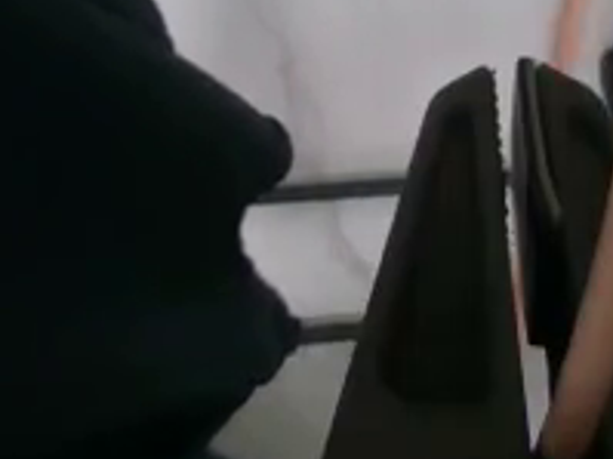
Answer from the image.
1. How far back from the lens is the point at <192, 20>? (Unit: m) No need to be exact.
The depth is 1.07 m.
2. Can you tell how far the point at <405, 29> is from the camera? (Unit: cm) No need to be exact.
Roughly 105 cm.
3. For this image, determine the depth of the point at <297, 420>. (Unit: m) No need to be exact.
It's about 1.04 m away.
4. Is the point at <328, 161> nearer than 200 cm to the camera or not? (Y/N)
Y
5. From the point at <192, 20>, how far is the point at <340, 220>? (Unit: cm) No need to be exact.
Estimated: 27 cm.
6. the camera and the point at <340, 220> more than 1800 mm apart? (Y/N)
N
